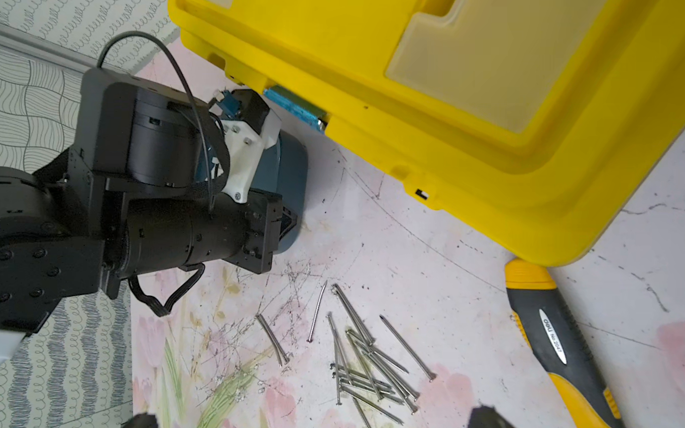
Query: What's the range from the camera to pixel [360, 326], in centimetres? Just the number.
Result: 37
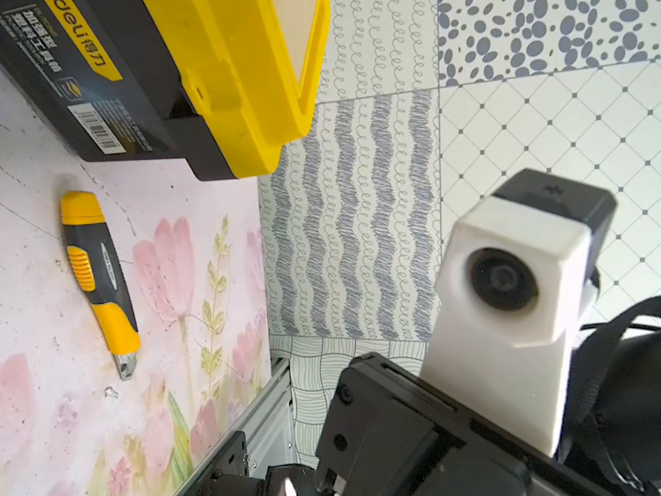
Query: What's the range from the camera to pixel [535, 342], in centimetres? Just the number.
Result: 13
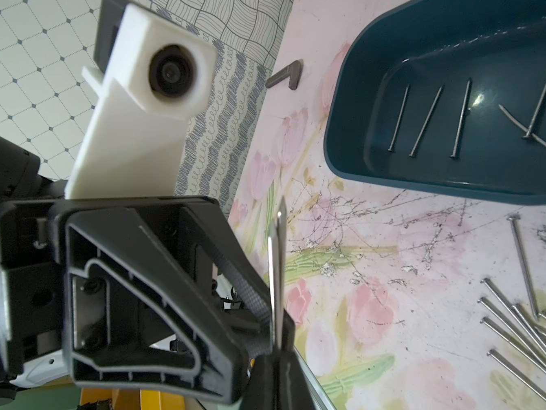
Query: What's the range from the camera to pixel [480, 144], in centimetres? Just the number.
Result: 25
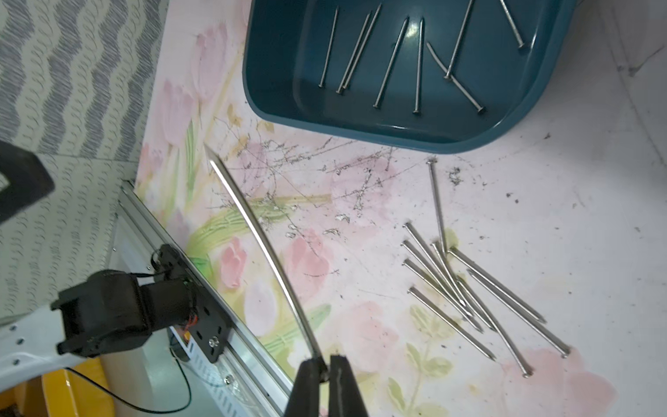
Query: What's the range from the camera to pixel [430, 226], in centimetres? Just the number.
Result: 25
